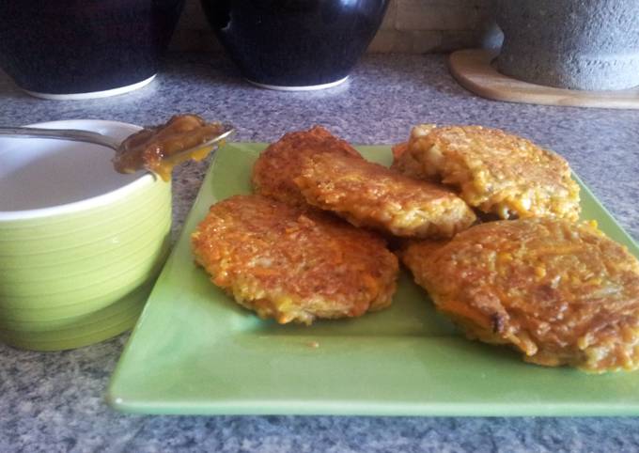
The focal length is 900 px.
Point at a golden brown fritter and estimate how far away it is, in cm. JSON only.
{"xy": [293, 260], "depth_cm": 36.1}
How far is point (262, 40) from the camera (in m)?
0.53
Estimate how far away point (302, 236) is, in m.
0.37
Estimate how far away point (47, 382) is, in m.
0.33
